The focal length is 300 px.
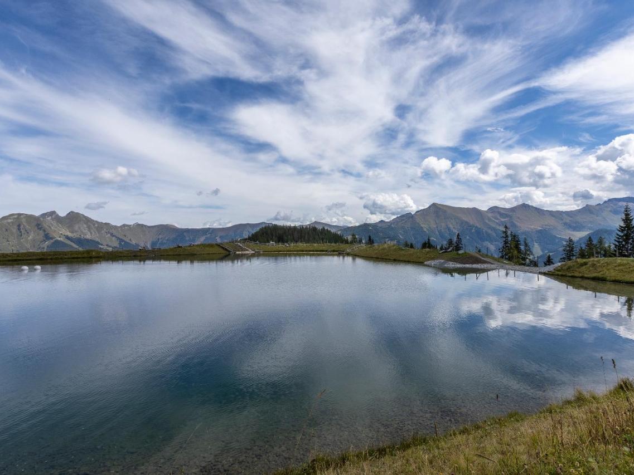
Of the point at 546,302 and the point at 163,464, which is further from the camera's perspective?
the point at 546,302

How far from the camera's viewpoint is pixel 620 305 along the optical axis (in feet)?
149

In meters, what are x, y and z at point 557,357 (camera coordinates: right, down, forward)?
(20.76, 10.44, 25.80)

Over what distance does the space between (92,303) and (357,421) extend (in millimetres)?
49507

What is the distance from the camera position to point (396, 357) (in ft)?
85.2

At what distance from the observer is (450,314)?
1622 inches

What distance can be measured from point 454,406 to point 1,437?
24894 millimetres

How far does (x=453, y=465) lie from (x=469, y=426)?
625 centimetres

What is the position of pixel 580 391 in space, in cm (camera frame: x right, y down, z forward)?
(1657, 974, 1883)

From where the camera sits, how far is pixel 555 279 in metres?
76.8

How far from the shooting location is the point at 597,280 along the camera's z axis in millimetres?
71322

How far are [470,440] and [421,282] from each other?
6247 centimetres

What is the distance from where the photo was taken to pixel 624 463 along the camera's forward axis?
744 centimetres

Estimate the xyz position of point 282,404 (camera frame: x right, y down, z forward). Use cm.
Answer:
(-212, 1035, 1874)

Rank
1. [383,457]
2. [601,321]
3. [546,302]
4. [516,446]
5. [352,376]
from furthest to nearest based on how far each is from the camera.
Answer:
[546,302]
[601,321]
[352,376]
[383,457]
[516,446]

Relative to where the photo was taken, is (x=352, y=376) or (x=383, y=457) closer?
(x=383, y=457)

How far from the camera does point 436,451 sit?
13.0 meters

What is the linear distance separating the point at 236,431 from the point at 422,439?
9.60 meters

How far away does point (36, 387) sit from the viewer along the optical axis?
21.4 m

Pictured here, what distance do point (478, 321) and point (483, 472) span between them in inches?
1289

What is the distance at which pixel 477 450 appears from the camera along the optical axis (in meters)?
11.9

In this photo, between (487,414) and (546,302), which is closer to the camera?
(487,414)

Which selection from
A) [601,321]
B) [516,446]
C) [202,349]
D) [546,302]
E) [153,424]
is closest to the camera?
[516,446]
